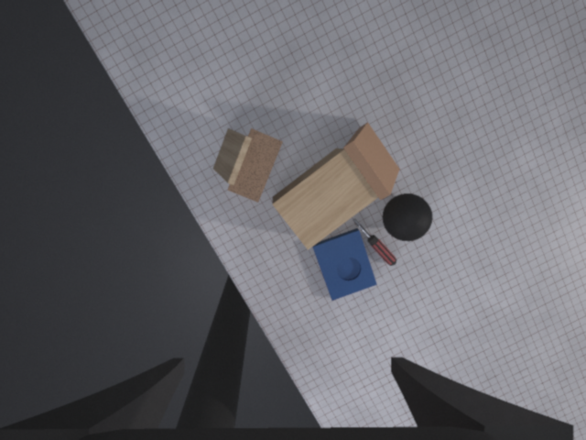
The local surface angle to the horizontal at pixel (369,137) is 59°.
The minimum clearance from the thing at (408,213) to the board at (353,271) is 3 centimetres.
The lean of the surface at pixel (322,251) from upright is 90°.
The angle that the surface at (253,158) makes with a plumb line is 90°.
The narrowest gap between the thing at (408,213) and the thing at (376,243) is 2 centimetres.
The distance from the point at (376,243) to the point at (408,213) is 7 centimetres.
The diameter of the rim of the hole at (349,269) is 3 centimetres.
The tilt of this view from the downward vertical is 12°.
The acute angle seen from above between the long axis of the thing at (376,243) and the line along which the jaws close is 47°.
